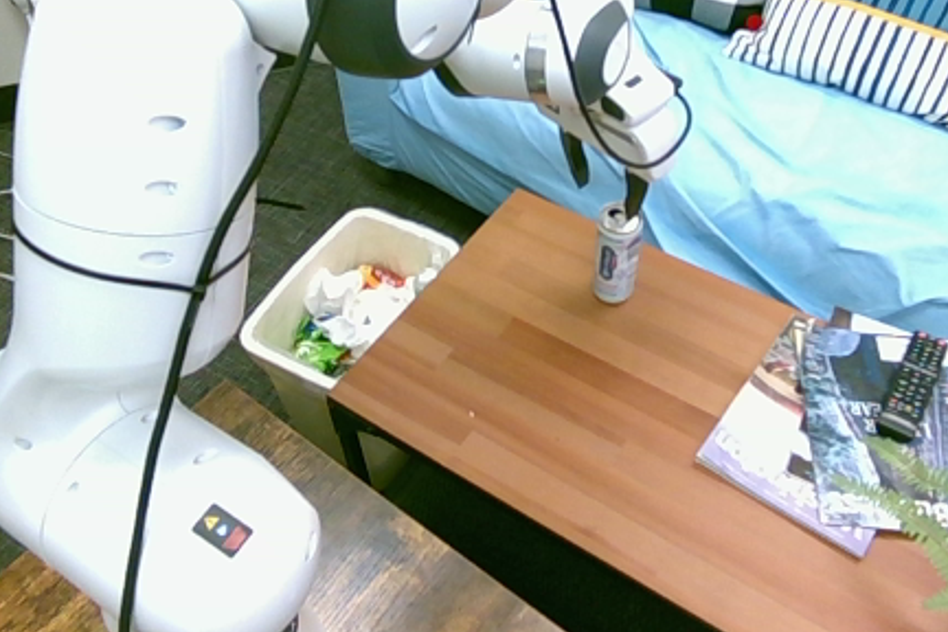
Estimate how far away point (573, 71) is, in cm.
77.1
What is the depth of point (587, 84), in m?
0.781
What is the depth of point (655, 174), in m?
0.918
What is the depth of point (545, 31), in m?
0.775
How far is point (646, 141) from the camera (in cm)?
88.8
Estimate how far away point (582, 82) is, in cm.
77.8
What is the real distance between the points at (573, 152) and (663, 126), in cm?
17.5
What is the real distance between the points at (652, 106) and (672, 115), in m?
0.033
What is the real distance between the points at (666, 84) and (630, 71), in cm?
3.8
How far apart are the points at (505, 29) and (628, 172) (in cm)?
25.5
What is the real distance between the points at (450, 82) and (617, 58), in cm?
15.8
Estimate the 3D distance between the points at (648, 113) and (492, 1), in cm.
32.5
